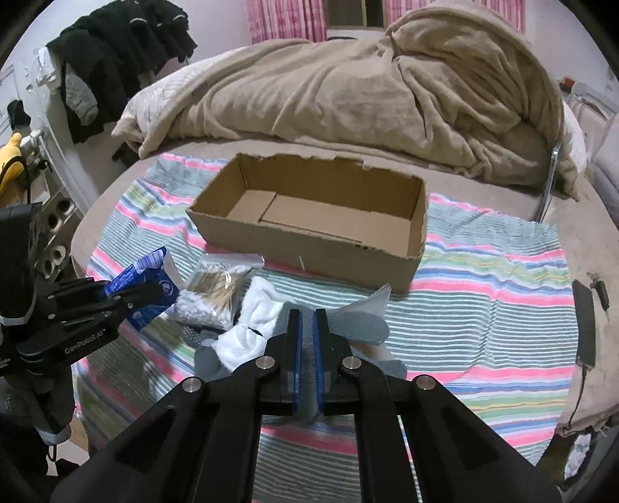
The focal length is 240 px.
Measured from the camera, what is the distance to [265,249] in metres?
0.250

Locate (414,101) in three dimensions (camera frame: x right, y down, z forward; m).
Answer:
(0.217, -0.304, 0.368)

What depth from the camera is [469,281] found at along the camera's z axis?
0.215m

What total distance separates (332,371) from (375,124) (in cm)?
46.2

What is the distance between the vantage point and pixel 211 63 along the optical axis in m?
0.495

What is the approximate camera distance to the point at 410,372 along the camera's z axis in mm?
185

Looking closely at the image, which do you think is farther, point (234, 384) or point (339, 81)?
point (339, 81)

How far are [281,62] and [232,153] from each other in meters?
0.312

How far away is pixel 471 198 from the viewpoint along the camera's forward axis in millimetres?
362

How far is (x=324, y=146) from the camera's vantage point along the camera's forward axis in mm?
478

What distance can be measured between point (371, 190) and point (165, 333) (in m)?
0.293

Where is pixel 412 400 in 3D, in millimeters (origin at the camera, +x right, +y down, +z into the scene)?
(35, 48, 61)

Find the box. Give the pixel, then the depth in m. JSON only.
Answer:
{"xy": [309, 216], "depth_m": 0.312}

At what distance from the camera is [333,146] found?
1.546 ft

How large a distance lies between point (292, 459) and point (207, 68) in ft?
2.687

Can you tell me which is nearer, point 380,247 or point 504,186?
point 380,247

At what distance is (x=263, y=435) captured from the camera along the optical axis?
6.35 inches

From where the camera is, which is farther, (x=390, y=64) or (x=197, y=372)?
(x=390, y=64)

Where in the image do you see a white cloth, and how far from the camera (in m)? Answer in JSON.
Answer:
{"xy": [252, 329], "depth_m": 0.195}
